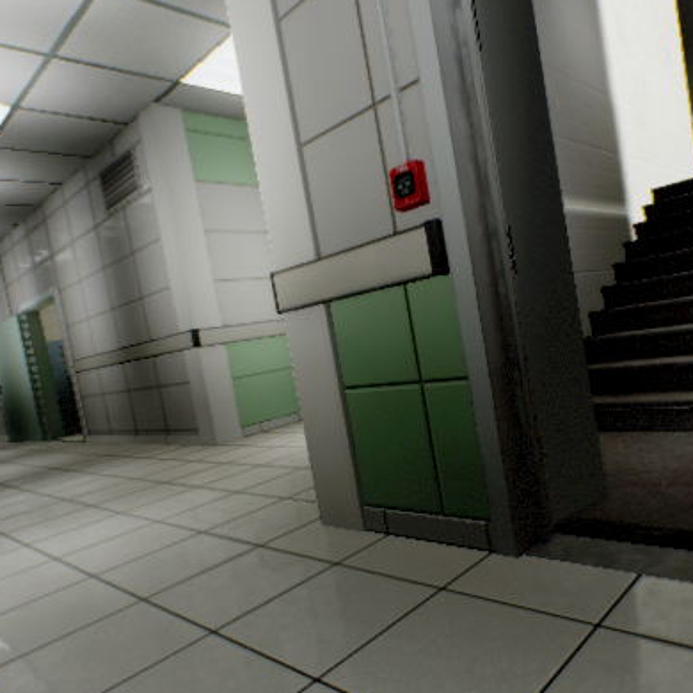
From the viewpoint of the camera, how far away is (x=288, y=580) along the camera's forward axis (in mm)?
2027

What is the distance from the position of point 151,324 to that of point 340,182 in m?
4.61

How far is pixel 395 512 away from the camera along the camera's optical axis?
2229mm

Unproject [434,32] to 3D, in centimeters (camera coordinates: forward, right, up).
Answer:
(180, 29, 98)

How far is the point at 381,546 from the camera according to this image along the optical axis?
2.17 m

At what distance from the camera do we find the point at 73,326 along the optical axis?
26.5ft

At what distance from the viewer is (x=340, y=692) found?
1.31m

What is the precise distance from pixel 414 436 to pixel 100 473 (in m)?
4.06

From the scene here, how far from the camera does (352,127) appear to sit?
214 cm

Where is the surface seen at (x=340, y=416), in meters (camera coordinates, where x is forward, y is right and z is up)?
(2.38, -0.01, -0.30)

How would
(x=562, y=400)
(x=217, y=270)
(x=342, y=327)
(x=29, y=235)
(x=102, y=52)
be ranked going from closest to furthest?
1. (x=562, y=400)
2. (x=342, y=327)
3. (x=102, y=52)
4. (x=217, y=270)
5. (x=29, y=235)

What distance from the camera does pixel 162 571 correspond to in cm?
239

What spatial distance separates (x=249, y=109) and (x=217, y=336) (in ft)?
11.4

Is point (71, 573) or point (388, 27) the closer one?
point (388, 27)

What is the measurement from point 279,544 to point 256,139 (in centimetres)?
174

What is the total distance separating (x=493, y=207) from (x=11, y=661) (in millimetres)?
2094

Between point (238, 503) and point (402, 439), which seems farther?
point (238, 503)

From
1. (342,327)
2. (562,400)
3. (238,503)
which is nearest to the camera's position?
(562,400)

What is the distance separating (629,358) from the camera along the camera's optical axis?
3.68m

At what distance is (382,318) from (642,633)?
1.31 m

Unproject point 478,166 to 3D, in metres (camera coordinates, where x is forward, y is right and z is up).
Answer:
(1.89, 0.45, 0.60)

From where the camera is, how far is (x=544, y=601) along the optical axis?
1506mm

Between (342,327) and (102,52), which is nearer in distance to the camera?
(342,327)
